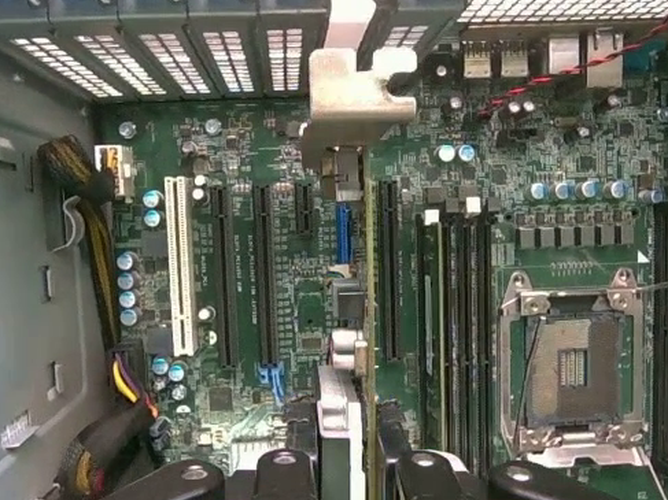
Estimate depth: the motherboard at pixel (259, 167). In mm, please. Approx. 267 millimetres
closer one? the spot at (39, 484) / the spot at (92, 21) The spot at (92, 21)
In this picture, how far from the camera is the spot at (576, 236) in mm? Approx. 277 millimetres
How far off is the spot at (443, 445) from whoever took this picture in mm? Approx. 276 millimetres
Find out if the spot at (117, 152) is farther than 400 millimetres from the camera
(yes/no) No
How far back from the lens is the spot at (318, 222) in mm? Approx. 271 millimetres
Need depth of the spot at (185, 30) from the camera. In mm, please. Approx. 169 millimetres
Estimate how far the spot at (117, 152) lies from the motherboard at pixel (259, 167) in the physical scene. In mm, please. Approx. 67 millimetres
